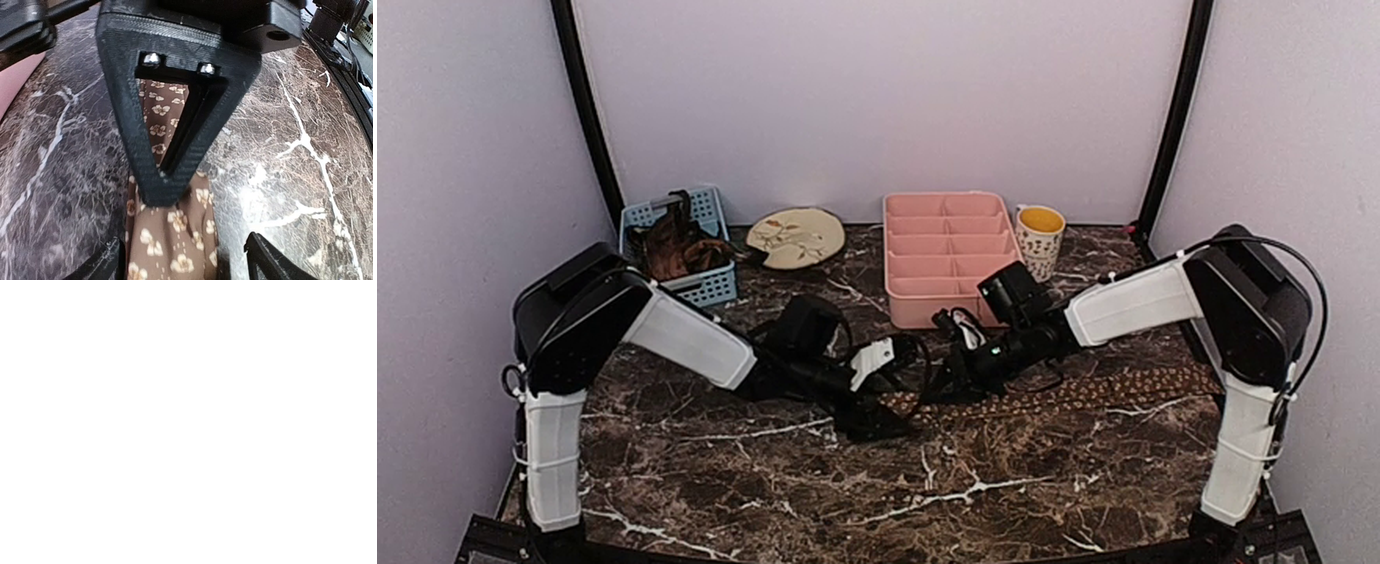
With depth held fixed, what translation aligns the gripper with the fabric located at <175, 234>?
5 mm to the left / 15 mm up

